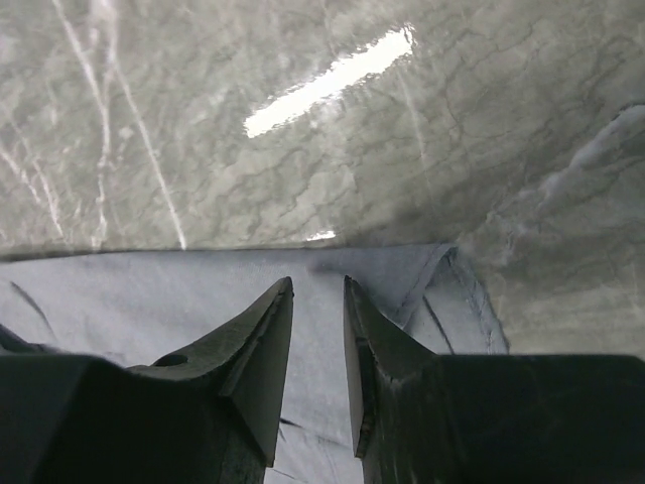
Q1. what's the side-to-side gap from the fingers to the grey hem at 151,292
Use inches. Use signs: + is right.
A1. -3.9

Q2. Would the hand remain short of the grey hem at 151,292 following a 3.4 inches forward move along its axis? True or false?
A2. false

